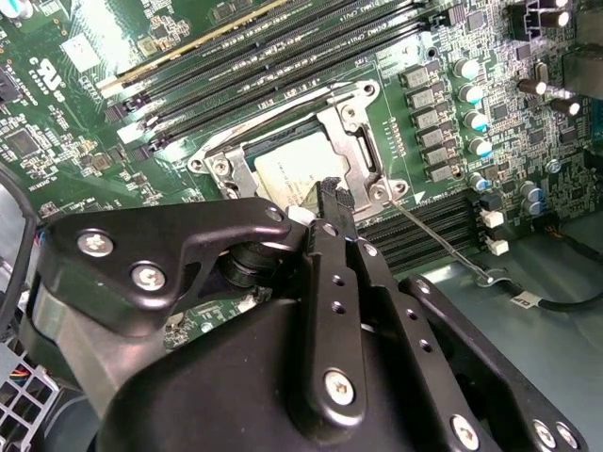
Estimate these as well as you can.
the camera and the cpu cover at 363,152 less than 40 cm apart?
Yes
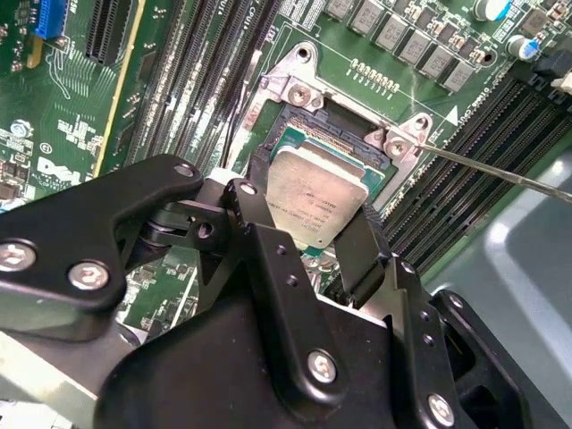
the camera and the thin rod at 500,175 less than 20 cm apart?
Yes
